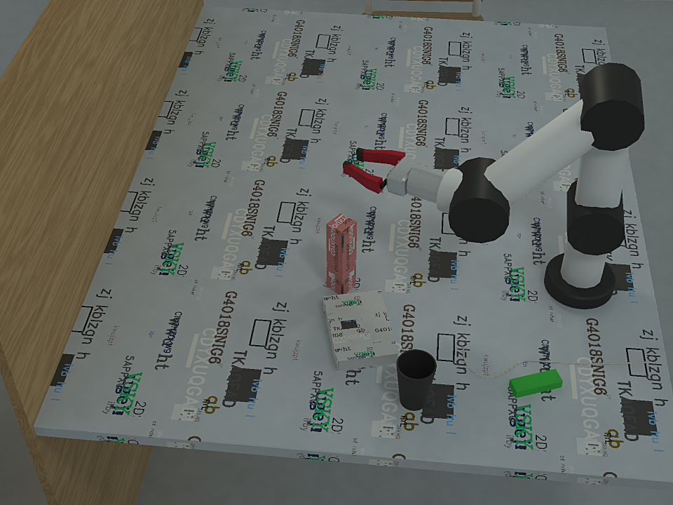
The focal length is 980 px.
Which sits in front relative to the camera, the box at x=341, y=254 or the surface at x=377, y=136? The box at x=341, y=254.
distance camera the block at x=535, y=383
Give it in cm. Approximately 185cm.
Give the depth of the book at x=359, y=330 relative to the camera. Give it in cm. Approximately 193cm.
